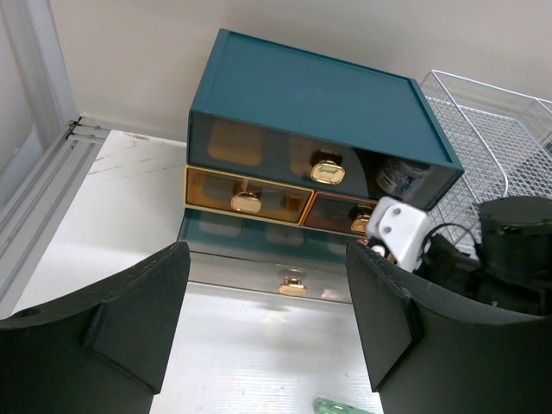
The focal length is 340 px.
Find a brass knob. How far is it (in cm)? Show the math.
Location: (291, 286)
Edge pixels: (279, 287), (305, 287)
Apparent size = 305 - 279 = 26 px
Real size: about 3.6 cm
Distance = focal length * real size / apparent size = 340 * 3.6 / 26 = 47.1 cm
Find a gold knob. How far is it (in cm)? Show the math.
Location: (326, 172)
Edge pixels: (312, 168), (343, 176)
Apparent size = sqrt((343 - 312)^2 + (176 - 168)^2) = 32 px
Real size: about 3.8 cm
Distance = focal length * real size / apparent size = 340 * 3.8 / 32 = 40.4 cm
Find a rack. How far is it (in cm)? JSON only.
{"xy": [497, 128], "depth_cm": 64.7}
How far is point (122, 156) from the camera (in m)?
0.601
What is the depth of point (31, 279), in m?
0.424
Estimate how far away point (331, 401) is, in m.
0.408
